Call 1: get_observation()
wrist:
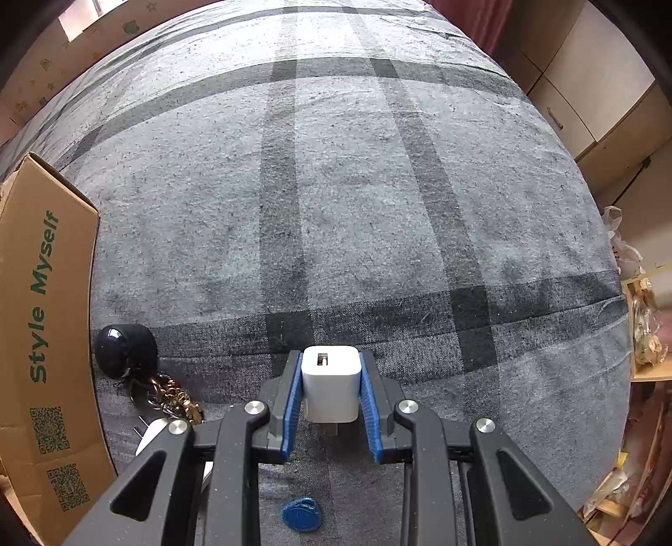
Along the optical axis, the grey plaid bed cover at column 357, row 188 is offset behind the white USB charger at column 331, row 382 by 2.7 in.
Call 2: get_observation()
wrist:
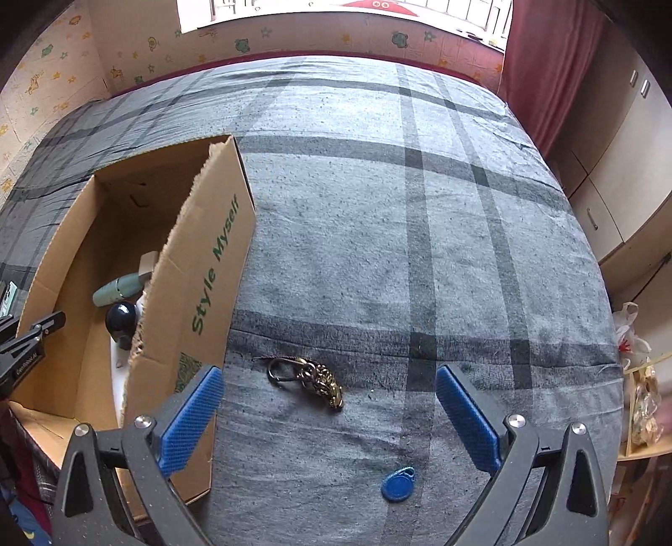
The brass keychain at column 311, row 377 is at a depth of 7.8 in.
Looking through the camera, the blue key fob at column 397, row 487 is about 6.4 in away.
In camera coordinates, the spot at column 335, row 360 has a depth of 8.6 in.
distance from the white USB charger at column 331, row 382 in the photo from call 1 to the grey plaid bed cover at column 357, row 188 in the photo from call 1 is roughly 5.2 in
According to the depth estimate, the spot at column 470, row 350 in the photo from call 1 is 5.8 in from the camera.
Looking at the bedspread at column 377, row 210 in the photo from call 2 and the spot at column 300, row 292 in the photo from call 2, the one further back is the bedspread at column 377, row 210 in the photo from call 2.
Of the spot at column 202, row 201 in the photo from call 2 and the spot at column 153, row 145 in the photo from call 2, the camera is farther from the spot at column 153, row 145 in the photo from call 2.
